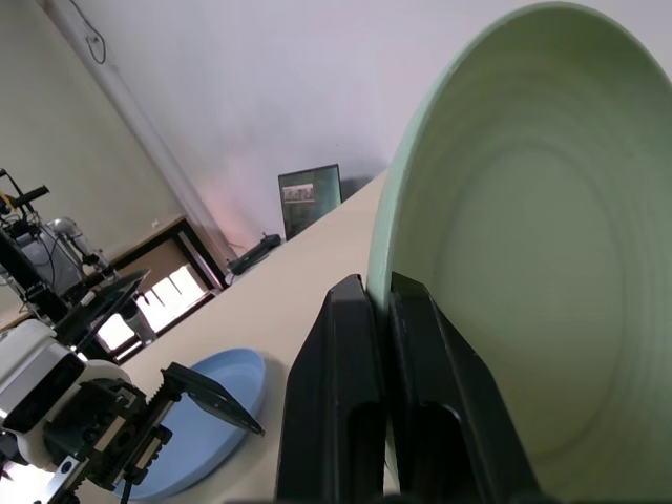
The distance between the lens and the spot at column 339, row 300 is 76 mm.
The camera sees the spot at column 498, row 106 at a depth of 129 mm.
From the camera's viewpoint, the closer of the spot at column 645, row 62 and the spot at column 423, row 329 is the spot at column 423, row 329.
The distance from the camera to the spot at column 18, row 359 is 203 mm.
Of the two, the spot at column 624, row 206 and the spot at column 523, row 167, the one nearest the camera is the spot at column 523, row 167.
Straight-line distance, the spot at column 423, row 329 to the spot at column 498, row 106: 91 mm.
